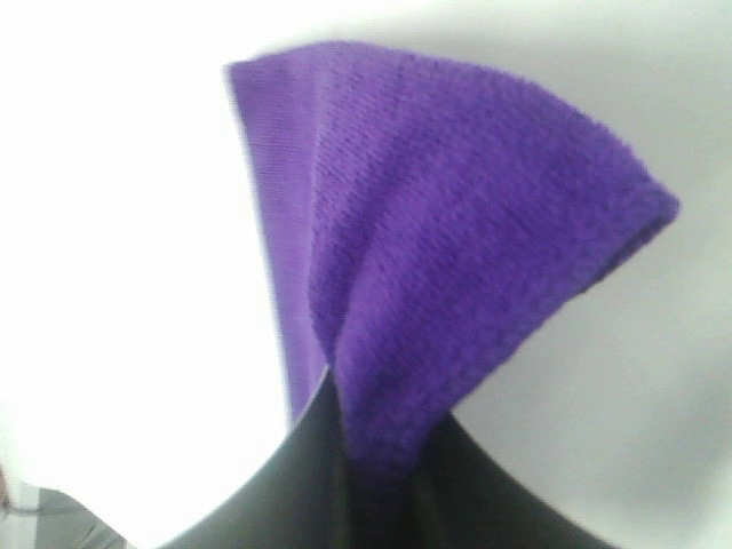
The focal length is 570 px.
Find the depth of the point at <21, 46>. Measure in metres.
0.220 m
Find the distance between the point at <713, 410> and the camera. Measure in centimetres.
14.9 cm
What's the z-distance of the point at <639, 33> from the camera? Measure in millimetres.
123 mm
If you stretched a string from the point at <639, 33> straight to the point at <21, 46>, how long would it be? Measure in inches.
8.5 in
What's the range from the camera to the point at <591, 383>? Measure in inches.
6.3 in
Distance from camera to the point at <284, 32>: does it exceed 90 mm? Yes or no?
yes
